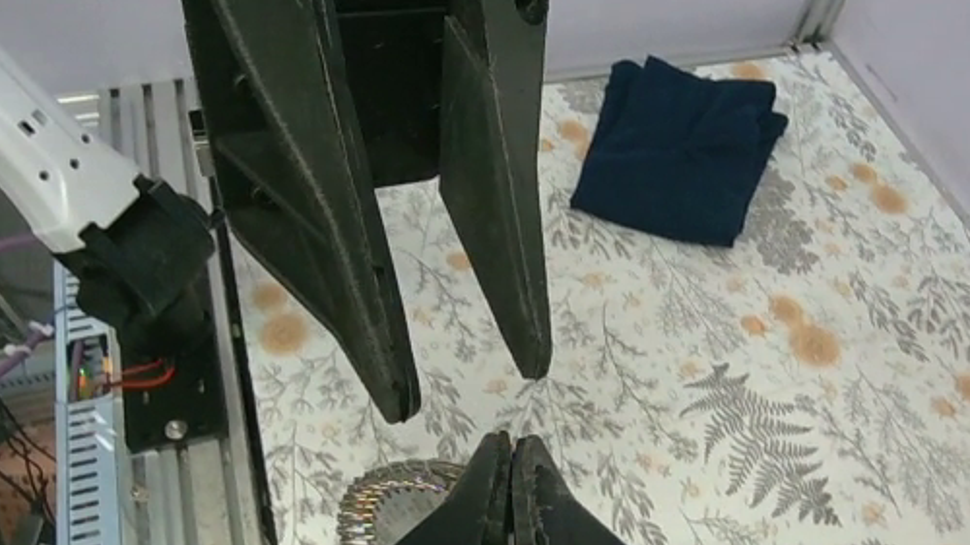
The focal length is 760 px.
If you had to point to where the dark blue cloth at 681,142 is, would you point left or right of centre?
right
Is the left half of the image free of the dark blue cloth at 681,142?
yes
